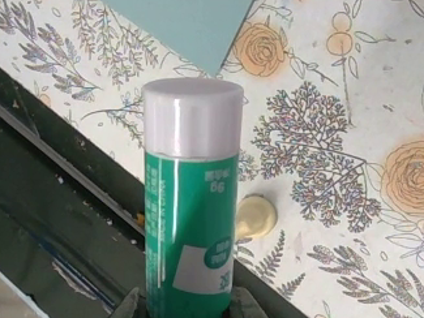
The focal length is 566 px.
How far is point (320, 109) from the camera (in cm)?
29.1
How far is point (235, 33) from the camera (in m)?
0.299
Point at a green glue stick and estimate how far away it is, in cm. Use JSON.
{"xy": [192, 168], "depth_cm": 10.8}
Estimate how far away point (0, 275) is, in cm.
48.3
